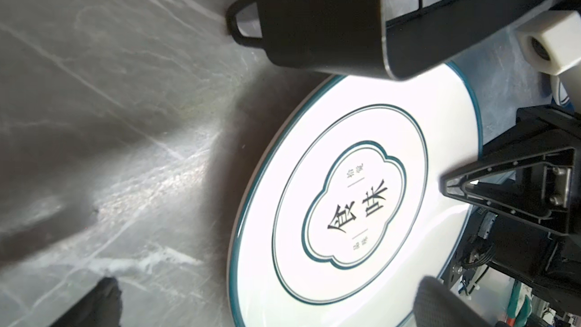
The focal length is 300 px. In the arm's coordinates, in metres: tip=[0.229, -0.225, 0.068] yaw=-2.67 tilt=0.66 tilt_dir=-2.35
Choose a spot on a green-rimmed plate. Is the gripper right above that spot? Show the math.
Green-rimmed plate: pixel (356, 218)
Going straight down, the gripper lands at: (192, 212)
Offset right in the picture ≈ 0.108 m
Offset up in the picture ≈ -0.037 m
Picture right, in the arm's axes = (cos(yaw), sin(yaw)) = (cos(-2.67), sin(-2.67)) = (-0.891, -0.454)
Picture up, in the arm's axes = (-sin(yaw), cos(yaw)) = (0.454, -0.891)
Move = offset right * picture right + offset up * picture up = 0.108 * (-0.891, -0.454) + (-0.037) * (0.454, -0.891) = (-0.113, -0.016) m
Target = tip + move = (0.229, -0.225) + (-0.113, -0.016) = (0.116, -0.241) m
Distance to move = sqrt((-0.113)^2 + (-0.016)^2) = 0.114 m
Lined up (within 0.02 m)? 0.114 >= 0.02, so no
